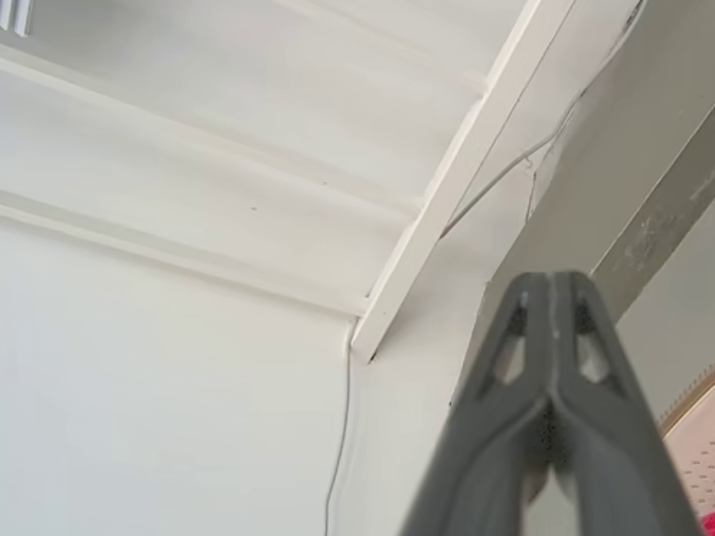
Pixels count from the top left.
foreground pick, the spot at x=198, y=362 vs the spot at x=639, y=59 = spot at x=639, y=59
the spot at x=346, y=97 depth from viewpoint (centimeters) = 108.6
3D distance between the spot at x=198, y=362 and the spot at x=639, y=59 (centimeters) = 71.8
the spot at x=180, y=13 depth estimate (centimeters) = 103.6
